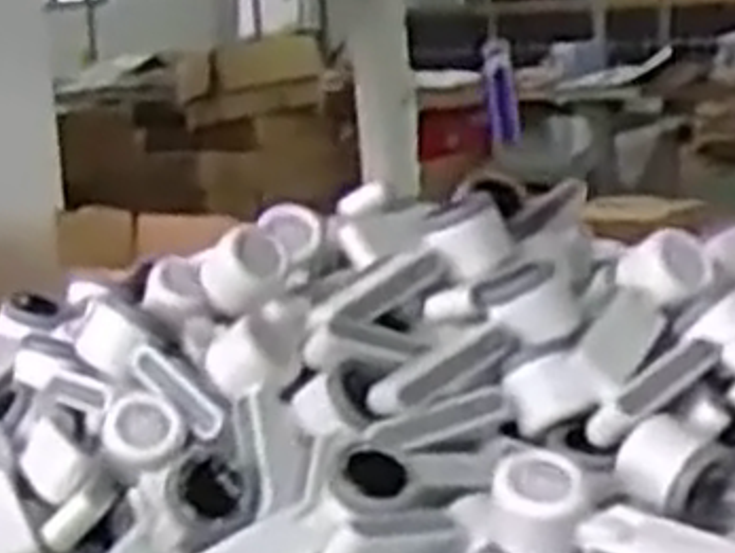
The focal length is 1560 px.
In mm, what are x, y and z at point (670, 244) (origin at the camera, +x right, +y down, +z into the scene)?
(213, -23, 1137)

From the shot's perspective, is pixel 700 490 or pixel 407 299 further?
pixel 407 299

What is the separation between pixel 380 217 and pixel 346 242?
42mm

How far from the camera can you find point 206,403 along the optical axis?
109.4cm

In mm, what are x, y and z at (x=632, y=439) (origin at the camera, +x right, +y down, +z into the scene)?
(167, 103, 1022)

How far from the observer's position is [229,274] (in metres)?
1.125

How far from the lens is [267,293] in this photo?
1141 mm

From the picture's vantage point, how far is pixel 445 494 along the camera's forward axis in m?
0.984

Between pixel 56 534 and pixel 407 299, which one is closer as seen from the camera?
pixel 56 534

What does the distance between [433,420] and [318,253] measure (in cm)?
25.0

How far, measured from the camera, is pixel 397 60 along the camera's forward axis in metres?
1.682

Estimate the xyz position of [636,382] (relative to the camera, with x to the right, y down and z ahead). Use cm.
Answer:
(17.5, 6.9, 105.1)

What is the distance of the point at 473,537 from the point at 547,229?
41.8 centimetres

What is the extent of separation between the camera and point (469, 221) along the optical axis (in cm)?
117.3

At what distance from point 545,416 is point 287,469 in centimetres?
17.7

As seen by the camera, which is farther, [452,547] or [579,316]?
[579,316]

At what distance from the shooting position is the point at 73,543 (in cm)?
99.4

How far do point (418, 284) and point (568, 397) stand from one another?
0.155 metres

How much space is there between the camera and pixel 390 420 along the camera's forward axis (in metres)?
1.042

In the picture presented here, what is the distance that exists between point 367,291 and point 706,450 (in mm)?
272

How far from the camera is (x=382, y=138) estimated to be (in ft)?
5.529
